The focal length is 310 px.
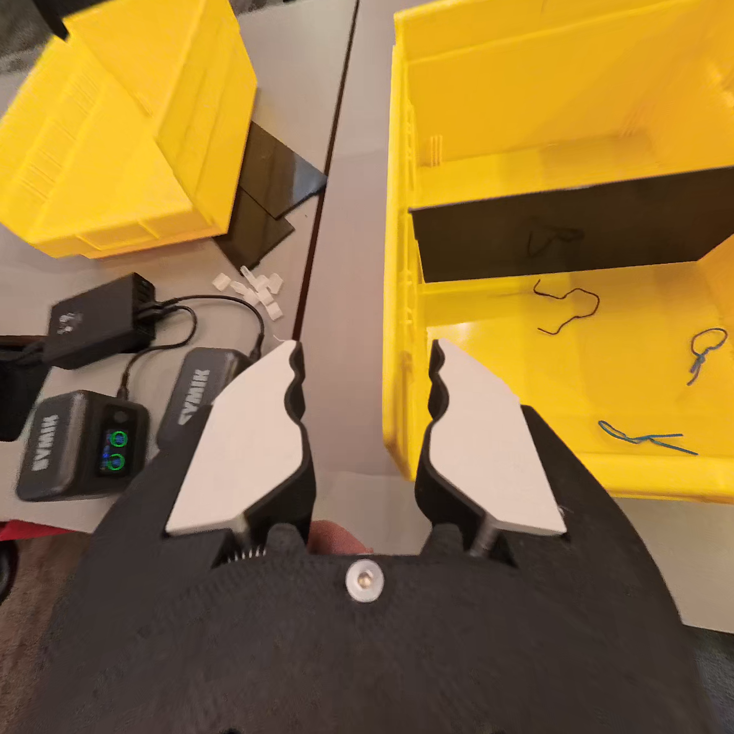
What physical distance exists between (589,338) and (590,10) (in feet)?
0.67

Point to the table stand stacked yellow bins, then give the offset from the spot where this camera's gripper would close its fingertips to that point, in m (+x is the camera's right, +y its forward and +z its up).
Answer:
(119, 131), offset (-0.335, 0.274, 0.308)

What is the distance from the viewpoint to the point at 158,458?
0.07m

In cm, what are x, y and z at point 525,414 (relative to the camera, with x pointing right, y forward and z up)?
(4.4, 8.6, -1.3)

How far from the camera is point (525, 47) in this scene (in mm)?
211

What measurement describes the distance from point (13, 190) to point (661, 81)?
57.4 cm

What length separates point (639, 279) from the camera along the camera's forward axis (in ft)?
0.70

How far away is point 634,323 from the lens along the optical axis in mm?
205

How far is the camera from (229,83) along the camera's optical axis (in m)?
0.34

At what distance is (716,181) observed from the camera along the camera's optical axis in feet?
0.50

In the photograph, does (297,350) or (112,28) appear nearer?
(297,350)

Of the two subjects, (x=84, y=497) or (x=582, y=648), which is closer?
(x=582, y=648)

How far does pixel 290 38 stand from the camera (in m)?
0.44

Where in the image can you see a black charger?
(99,317)

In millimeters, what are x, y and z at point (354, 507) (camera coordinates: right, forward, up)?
(-8, 210, -96)

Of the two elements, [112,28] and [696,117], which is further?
[112,28]

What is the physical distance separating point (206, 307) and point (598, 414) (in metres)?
0.34

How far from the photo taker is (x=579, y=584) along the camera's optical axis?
5.2 centimetres

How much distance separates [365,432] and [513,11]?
11.49 inches
